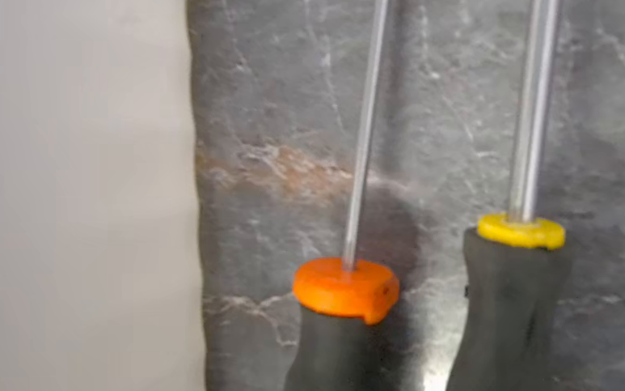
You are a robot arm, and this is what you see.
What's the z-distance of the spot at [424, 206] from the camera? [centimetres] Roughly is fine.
about 11cm

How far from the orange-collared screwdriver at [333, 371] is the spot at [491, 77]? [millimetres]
about 58mm

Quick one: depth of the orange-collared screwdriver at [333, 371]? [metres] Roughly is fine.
about 0.10m

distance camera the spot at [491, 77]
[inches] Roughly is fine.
about 4in

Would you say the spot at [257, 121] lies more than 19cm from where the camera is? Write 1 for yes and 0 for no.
0

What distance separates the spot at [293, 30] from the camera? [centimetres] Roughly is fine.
about 12cm

